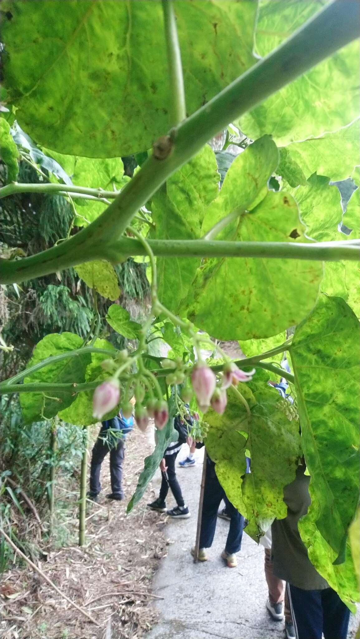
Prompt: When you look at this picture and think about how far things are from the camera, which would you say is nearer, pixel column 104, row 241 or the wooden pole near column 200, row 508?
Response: pixel column 104, row 241

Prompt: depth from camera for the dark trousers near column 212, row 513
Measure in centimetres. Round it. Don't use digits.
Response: three hundred seventy centimetres

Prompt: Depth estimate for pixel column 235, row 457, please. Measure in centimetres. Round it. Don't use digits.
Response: one hundred twenty-nine centimetres

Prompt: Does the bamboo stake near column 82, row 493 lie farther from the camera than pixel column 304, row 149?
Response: yes

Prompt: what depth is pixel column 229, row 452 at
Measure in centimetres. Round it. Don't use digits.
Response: one hundred thirty centimetres

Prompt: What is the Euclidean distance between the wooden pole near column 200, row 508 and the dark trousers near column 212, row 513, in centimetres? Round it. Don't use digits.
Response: twenty-five centimetres

